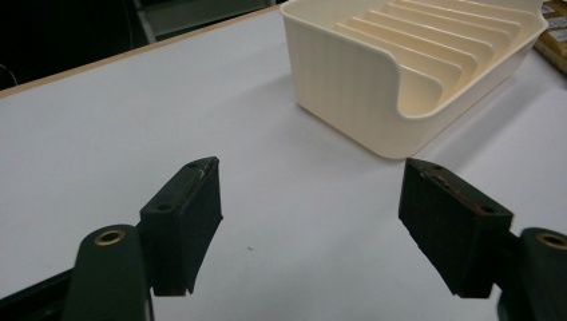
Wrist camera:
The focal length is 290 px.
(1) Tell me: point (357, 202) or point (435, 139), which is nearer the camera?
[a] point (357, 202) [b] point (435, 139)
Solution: a
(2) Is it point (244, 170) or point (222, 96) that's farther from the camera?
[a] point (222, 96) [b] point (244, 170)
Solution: a
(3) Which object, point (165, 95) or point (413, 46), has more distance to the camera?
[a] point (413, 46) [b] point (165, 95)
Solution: b
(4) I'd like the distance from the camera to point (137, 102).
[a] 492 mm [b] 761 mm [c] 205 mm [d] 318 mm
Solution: d
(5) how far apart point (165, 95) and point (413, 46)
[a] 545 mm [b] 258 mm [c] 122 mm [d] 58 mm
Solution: b
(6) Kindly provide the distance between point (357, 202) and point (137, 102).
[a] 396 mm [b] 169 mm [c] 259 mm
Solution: c
